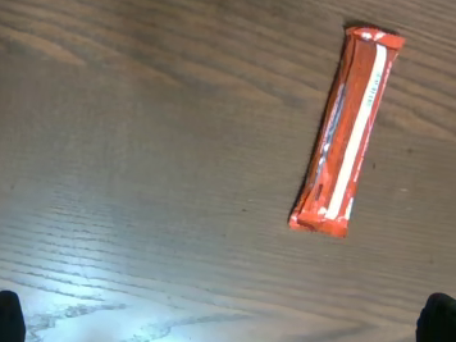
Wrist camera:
For alignment with the orange-and-white packet @ (322, 211), the direction of travel is right.
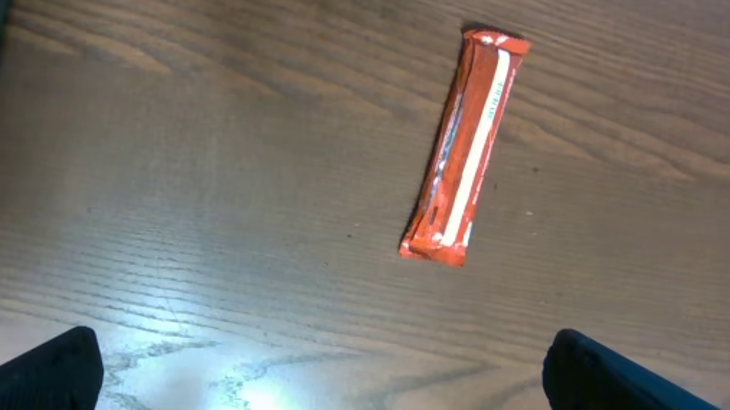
For alignment with the orange-and-white packet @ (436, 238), the direction of travel is right.
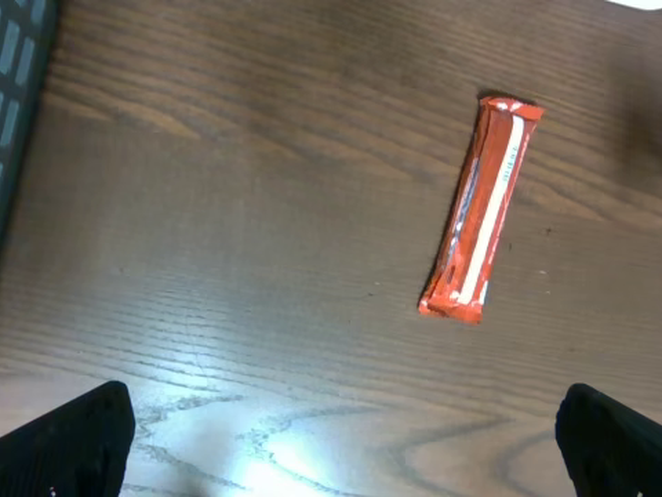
For alignment with the orange-and-white packet @ (454, 297), the direction of travel is right.
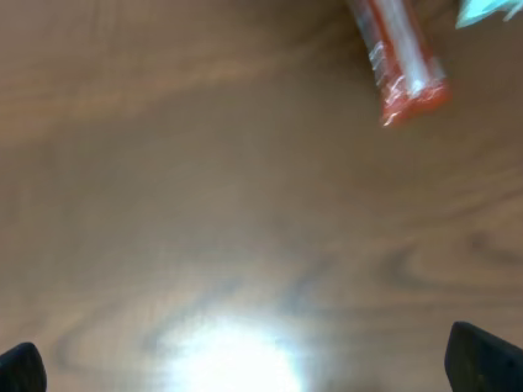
For alignment with the orange plastic packet @ (410, 74), the direction of travel is right.
